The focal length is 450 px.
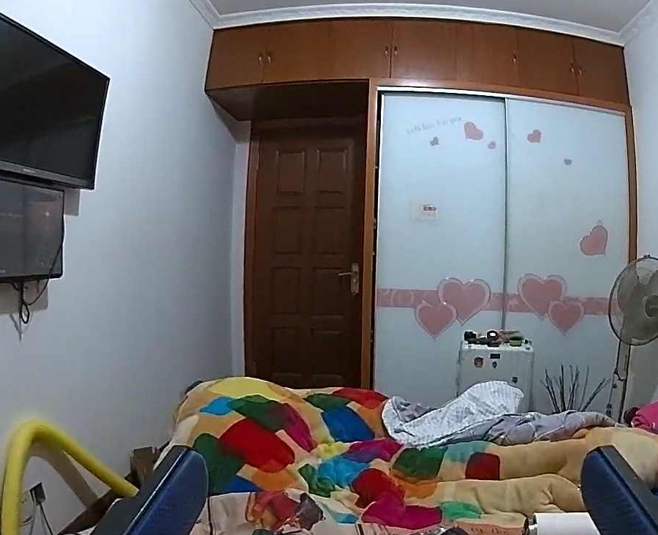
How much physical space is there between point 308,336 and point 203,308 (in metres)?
0.790

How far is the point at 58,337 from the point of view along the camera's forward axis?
1392 mm

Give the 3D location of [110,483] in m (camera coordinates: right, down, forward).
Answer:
(-0.852, 0.764, 1.405)

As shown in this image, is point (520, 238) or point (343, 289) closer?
point (520, 238)

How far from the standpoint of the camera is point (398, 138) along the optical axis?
96.04 inches

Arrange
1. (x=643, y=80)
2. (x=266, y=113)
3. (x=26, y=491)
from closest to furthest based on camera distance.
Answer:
1. (x=26, y=491)
2. (x=643, y=80)
3. (x=266, y=113)

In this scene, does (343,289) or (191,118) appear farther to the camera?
(343,289)

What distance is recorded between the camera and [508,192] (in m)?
2.322

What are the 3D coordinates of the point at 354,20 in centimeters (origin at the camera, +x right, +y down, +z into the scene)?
(10.1, -150.6, 243.9)

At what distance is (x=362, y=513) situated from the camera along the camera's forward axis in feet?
2.565

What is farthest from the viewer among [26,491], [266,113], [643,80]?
[266,113]

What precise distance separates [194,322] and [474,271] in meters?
1.641

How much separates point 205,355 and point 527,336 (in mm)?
1936

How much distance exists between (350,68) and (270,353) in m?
1.980

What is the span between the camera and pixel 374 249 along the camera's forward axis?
242.9 cm

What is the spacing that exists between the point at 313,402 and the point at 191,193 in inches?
64.90

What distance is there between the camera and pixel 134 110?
1850 millimetres

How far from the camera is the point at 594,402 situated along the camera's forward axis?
212.3cm

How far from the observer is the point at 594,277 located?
221.7 centimetres

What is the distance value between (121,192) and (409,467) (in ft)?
5.257

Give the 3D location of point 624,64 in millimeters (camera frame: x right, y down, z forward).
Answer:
(1770, -1356, 2177)

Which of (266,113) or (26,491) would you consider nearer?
(26,491)

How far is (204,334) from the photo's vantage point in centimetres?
274.0
